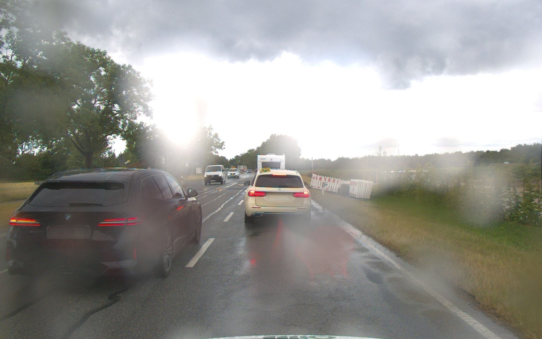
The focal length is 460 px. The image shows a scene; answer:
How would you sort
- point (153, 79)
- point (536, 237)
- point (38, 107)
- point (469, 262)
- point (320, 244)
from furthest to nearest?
point (153, 79), point (38, 107), point (536, 237), point (320, 244), point (469, 262)

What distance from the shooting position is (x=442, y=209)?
726 inches

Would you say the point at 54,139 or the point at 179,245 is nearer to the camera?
the point at 179,245

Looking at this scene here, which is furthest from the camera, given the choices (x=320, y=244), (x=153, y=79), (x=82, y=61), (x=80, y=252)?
(x=153, y=79)

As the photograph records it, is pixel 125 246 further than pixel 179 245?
No

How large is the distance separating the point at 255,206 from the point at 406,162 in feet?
51.0

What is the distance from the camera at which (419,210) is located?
1913 centimetres

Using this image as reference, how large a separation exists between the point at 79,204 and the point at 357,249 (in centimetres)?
535

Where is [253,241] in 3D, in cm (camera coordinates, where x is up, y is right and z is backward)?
(-151, -47, -964)

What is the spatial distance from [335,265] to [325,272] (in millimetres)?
419

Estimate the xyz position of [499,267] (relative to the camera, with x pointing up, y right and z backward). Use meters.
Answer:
(-1.45, 3.38, -6.87)

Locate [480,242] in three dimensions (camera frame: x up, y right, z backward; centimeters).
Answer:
(-171, 489, -1087)

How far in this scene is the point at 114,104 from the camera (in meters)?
39.2

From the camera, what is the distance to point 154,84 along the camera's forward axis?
1675 inches

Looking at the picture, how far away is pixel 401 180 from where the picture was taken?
84.6 ft

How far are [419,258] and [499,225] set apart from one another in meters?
7.35

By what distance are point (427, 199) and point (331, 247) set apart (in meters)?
13.3

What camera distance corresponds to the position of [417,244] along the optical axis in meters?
8.44

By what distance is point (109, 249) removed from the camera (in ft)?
15.7

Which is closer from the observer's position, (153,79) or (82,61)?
(82,61)

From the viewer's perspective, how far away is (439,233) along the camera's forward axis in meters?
11.8

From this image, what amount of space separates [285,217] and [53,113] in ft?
67.8

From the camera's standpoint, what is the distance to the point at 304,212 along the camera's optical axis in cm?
1168
